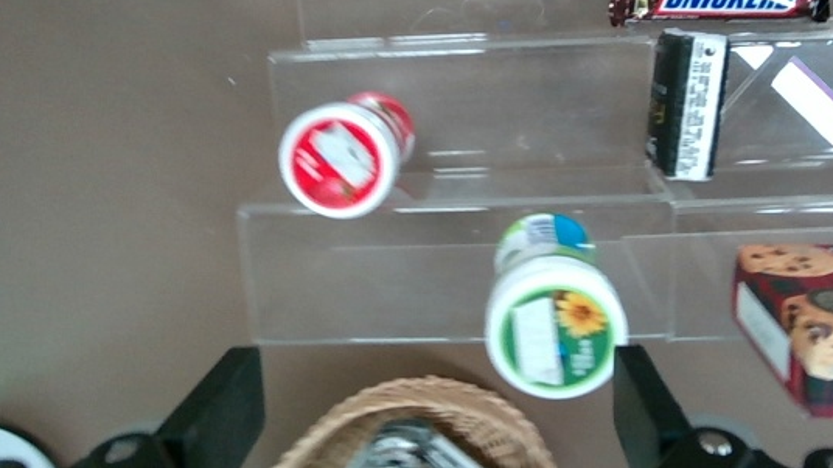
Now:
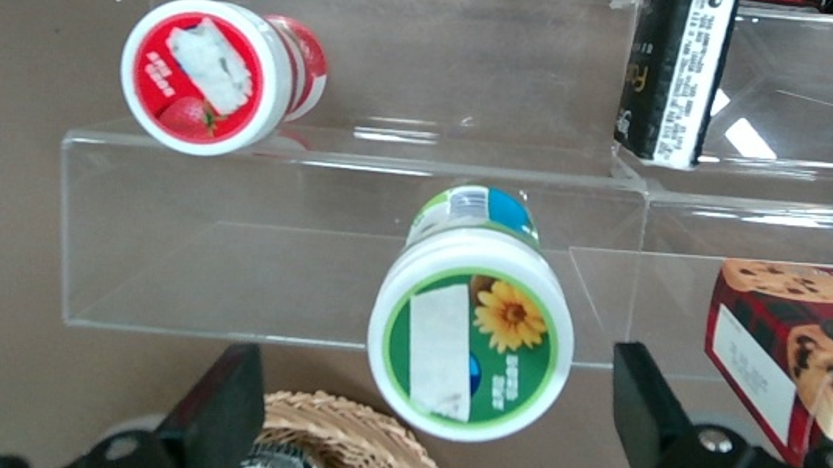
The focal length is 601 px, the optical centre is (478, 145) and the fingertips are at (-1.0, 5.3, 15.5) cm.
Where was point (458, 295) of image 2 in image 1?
[544, 305]
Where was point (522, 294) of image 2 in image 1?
[587, 299]
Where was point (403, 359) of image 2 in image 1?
[512, 349]
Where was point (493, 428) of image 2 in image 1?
[577, 388]
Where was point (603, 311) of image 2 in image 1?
[651, 294]
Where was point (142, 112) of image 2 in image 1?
[300, 193]
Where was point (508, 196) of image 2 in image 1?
[569, 218]
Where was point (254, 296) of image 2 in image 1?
[388, 310]
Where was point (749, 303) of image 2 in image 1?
[757, 282]
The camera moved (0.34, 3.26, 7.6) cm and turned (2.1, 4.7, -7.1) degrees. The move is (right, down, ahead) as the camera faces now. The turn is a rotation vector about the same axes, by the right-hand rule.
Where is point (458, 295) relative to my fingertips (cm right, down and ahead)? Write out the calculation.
In image 1: (544, 305)
Lens distortion: small
Corrected for the turn = (544, 305) rotated by (-2.1, -4.7, 7.1) degrees = (473, 332)
Parallax in y = 332 − 295 = 37 px
Pixels from centre = 332 − 145 = 187 px
Depth = (focal length × move down − pixels from centre × move ahead) ÷ parallax = (601 × 3.26 − 187 × 7.6) ÷ 37 = (1959.26 − 1421.2) ÷ 37 = 538.06 ÷ 37 = 14.5 cm
Right of the camera = (x − centre x) × depth ÷ focal length = (458 − 478) × 14.5 ÷ 601 = -0.5 cm
Down from the camera = (y − centre y) × depth ÷ focal length = (295 − 145) × 14.5 ÷ 601 = 3.6 cm
Offset = (right, down, depth) − fingertips = (-0.5, 3.6, 14.5) − (-1.0, 5.3, 15.5) = (0.5, -1.7, -1.0) cm
Between the fingers? maybe
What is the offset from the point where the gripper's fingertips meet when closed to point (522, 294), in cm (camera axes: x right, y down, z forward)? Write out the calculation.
In image 1: (587, 299)
Lens distortion: small
Corrected for the turn = (587, 299) rotated by (-2.1, -4.7, 7.1) degrees = (517, 330)
Parallax in y = 330 − 294 = 36 px
Pixels from centre = 330 − 145 = 185 px
Depth = (focal length × move down − pixels from centre × move ahead) ÷ parallax = (601 × 3.26 − 185 × 7.6) ÷ 36 = (1959.26 − 1406) ÷ 36 = 553.26 ÷ 36 = 15.4 cm
Right of the camera = (x − centre x) × depth ÷ focal length = (522 − 478) × 15.4 ÷ 601 = 1.1 cm
Down from the camera = (y − centre y) × depth ÷ focal length = (294 − 145) × 15.4 ÷ 601 = 3.8 cm
Offset = (right, down, depth) − fingertips = (1.1, 3.8, 15.4) − (-1.0, 5.3, 15.5) = (2.1, -1.5, -0.1) cm
Between the fingers? maybe
